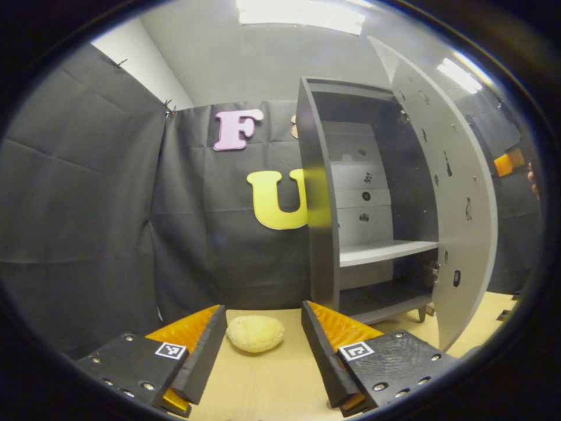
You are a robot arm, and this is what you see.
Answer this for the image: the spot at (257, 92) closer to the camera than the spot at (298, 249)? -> no
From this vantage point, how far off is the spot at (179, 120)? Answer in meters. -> 0.930 metres
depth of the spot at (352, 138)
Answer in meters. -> 0.769 metres
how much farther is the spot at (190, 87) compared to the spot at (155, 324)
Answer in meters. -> 1.215 metres
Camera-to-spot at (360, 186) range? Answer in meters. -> 0.724 metres
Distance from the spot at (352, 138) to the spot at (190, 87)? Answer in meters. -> 2.356 metres
